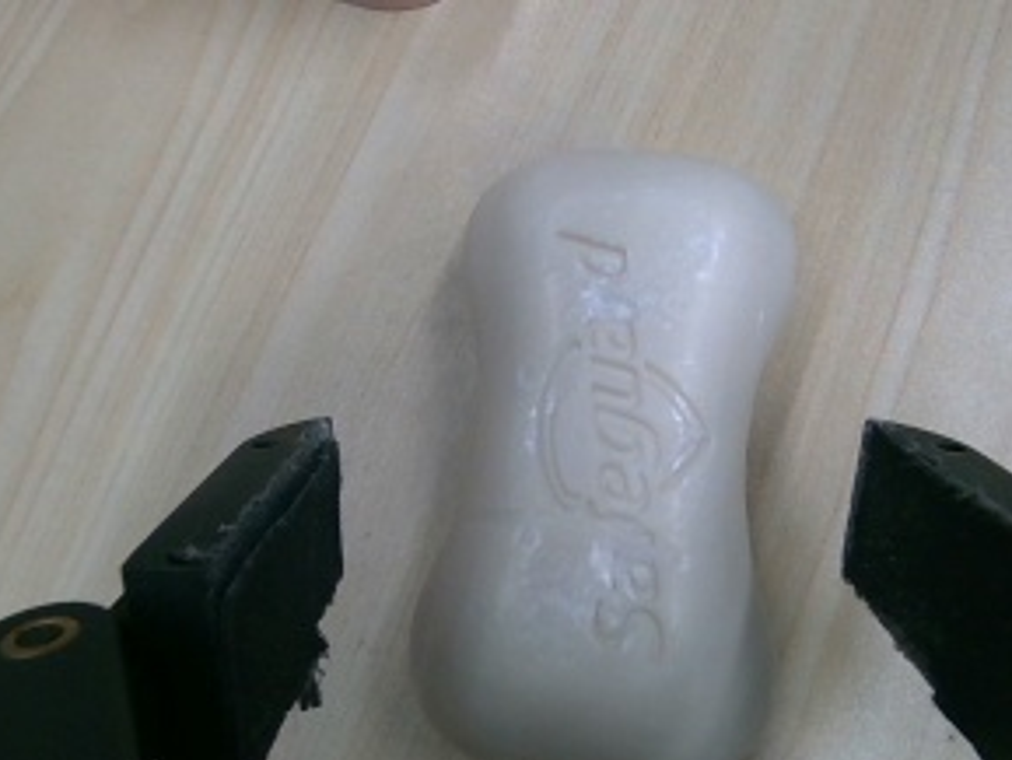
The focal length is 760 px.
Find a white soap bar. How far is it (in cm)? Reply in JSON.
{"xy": [586, 639], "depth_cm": 9.8}
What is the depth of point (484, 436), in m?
0.107
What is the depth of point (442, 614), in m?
0.104
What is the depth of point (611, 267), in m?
0.107
